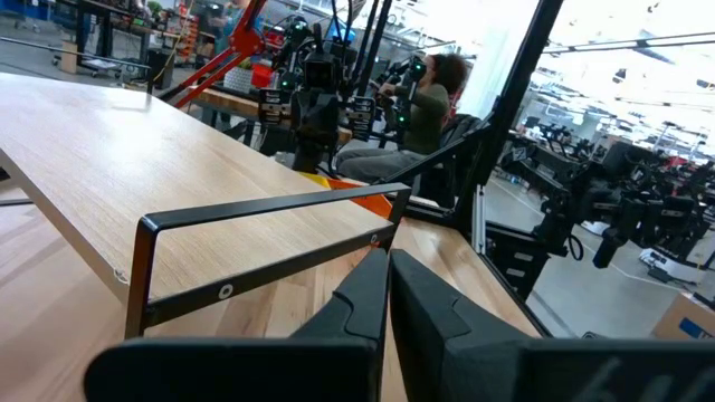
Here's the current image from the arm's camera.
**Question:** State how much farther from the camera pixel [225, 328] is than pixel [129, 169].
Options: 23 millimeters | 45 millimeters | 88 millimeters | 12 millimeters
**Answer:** 88 millimeters

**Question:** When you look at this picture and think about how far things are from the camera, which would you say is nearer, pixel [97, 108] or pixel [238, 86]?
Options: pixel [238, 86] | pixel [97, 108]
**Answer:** pixel [97, 108]

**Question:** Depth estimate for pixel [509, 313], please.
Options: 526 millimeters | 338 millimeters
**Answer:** 526 millimeters

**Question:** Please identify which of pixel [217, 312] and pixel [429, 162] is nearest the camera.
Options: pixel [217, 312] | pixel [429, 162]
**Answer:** pixel [217, 312]

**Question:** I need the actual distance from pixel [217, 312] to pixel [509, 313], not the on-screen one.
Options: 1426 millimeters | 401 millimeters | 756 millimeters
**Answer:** 401 millimeters

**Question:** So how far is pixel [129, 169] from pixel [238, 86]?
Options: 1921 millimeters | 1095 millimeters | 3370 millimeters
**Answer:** 1921 millimeters

